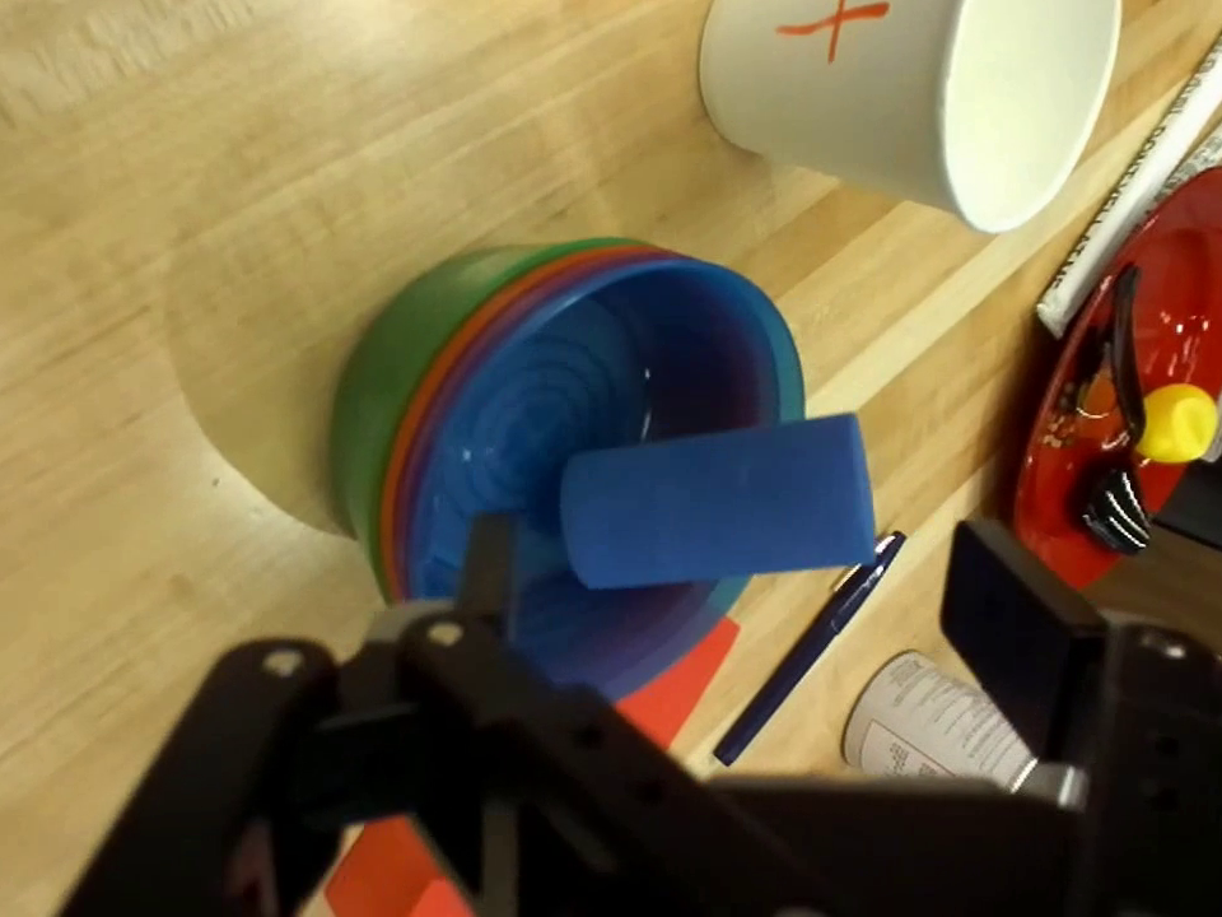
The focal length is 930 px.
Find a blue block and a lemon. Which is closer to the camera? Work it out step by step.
Blue block: pixel (716, 502), depth ≈ 22.5 cm
Lemon: pixel (1175, 426), depth ≈ 56.8 cm
Depths: 22.5 < 56.8
Answer: blue block
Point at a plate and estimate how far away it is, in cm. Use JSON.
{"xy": [1190, 292], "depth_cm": 56.5}
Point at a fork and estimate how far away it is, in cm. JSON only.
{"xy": [1114, 508], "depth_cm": 57.8}
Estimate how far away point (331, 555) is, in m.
0.259
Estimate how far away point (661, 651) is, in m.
0.258
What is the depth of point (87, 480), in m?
0.211
